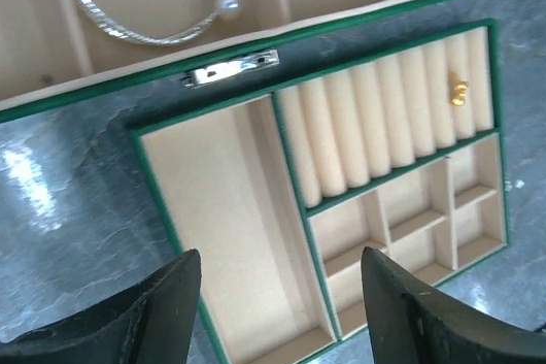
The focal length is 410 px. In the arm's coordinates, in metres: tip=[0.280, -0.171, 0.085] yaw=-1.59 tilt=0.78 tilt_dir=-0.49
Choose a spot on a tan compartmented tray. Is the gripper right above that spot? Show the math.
Tan compartmented tray: pixel (21, 39)
Where the gripper would land: (225, 217)
Error right in the picture ≈ -0.083 m
Error up in the picture ≈ 0.081 m
Picture right, in the arm's axes = (cos(yaw), sin(yaw)) = (cos(-1.59), sin(-1.59)) = (-0.019, -1.000)
Picture up, in the arm's axes = (-sin(yaw), cos(yaw)) = (1.000, -0.019)
Move = error right · picture right + error up · picture up = -0.083 · (-0.019, -1.000) + 0.081 · (1.000, -0.019) = (0.083, 0.081) m
Target = tip + move = (0.280, -0.171) + (0.083, 0.081) = (0.363, -0.090) m
Length of the move = √(0.083² + 0.081²) = 0.116 m
Lined up (within 0.02 m)? 0.116 ≥ 0.02, so no
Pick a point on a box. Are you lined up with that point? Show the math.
Box: pixel (373, 151)
Where the gripper would land: (225, 217)
Error right in the picture ≈ 0.080 m
Error up in the picture ≈ 0.033 m
Picture right, in the arm's axes = (cos(yaw), sin(yaw)) = (cos(-1.59), sin(-1.59)) = (-0.019, -1.000)
Picture up, in the arm's axes = (-sin(yaw), cos(yaw)) = (1.000, -0.019)
Move = error right · picture right + error up · picture up = 0.080 · (-0.019, -1.000) + 0.033 · (1.000, -0.019) = (0.031, -0.081) m
Target = tip + move = (0.280, -0.171) + (0.031, -0.081) = (0.311, -0.252) m
Length of the move = √(0.031² + (-0.081)²) = 0.087 m
Lined up (within 0.02 m)? 0.087 ≥ 0.02, so no
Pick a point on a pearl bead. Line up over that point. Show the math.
Pearl bead: pixel (229, 8)
Where the gripper would land: (225, 217)
Error right in the picture ≈ -0.001 m
Error up in the picture ≈ 0.098 m
Picture right, in the arm's axes = (cos(yaw), sin(yaw)) = (cos(-1.59), sin(-1.59)) = (-0.019, -1.000)
Picture up, in the arm's axes = (-sin(yaw), cos(yaw)) = (1.000, -0.019)
Move = error right · picture right + error up · picture up = -0.001 · (-0.019, -1.000) + 0.098 · (1.000, -0.019) = (0.098, -0.001) m
Target = tip + move = (0.280, -0.171) + (0.098, -0.001) = (0.378, -0.172) m
Length of the move = √(0.098² + (-0.001)²) = 0.098 m
Lined up before the move (within 0.02 m)? 0.098 ≥ 0.02, so no
